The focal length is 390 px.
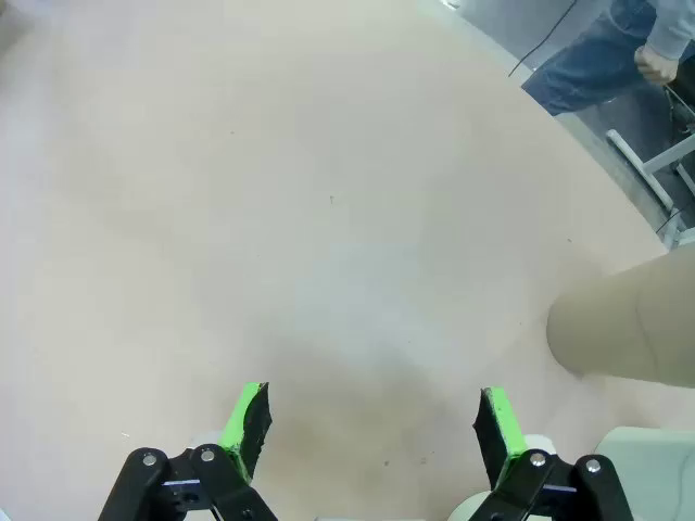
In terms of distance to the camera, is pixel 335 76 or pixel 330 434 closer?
pixel 330 434

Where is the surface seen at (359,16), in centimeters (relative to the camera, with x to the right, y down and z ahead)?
(1.2, -23.6, 30.9)

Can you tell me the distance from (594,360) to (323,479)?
20.2cm

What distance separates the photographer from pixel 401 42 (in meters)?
0.31

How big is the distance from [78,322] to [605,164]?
5.901 feet

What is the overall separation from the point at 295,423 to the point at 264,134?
21.1cm

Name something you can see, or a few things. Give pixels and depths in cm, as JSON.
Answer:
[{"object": "tan-brown cup", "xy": [629, 323], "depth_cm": 18.5}, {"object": "mint cup", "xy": [651, 457], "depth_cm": 20.4}]

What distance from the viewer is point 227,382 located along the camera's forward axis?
0.25m

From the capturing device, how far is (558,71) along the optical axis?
2.622 feet

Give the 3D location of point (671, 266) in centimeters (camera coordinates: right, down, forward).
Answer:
(17.9, -0.3, 16.4)

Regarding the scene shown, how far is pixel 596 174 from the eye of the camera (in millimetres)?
312

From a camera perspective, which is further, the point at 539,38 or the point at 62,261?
the point at 539,38

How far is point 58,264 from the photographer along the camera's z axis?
0.24 meters

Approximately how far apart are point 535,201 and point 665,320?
0.17m

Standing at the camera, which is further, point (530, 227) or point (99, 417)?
point (530, 227)

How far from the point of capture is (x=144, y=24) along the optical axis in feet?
0.94

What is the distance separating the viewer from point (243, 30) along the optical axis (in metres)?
0.29

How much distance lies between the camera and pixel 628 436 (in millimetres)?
247
